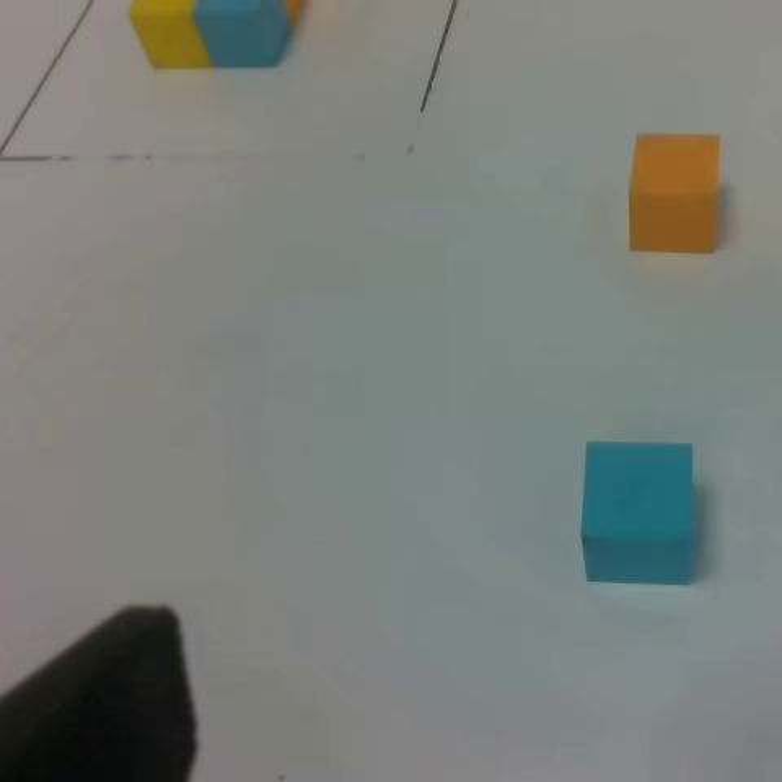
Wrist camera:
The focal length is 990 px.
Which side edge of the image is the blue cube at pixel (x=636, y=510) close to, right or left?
Right.
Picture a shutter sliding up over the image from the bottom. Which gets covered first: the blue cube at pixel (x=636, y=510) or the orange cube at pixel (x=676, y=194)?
The blue cube.
